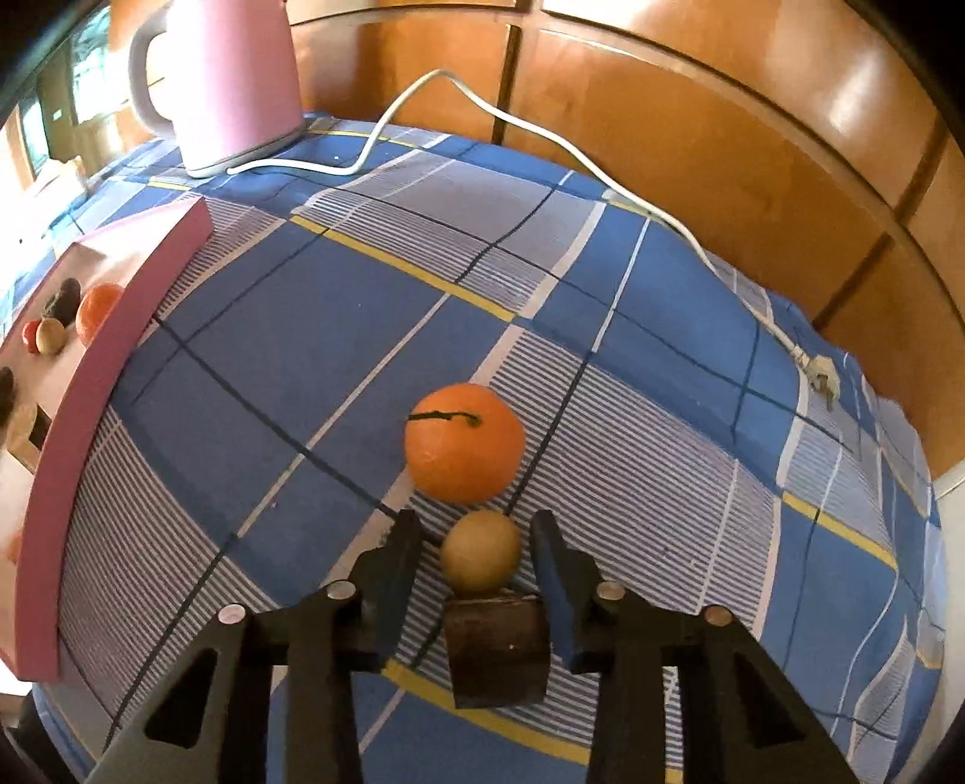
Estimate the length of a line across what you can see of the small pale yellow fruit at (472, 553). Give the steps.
Actual size ~ 2.5 cm
Opposite edges: (440, 553), (520, 553)
Size in the image = 520 - 440 = 80 px
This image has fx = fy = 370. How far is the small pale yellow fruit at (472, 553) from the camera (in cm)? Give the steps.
Depth = focal length * actual size / size in the image = 370 * 2.5 / 80 = 11.6 cm
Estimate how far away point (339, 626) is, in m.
0.067
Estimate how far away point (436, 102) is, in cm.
29.1
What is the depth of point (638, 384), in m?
0.171
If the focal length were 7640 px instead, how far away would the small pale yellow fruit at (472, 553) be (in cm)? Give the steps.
Depth = focal length * actual size / size in the image = 7640 * 2.5 / 80 = 238.8 cm
